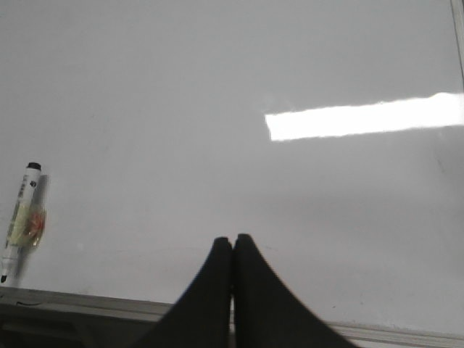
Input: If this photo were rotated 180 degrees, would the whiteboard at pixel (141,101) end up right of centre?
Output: yes
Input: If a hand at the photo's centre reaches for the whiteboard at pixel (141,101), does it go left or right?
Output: left
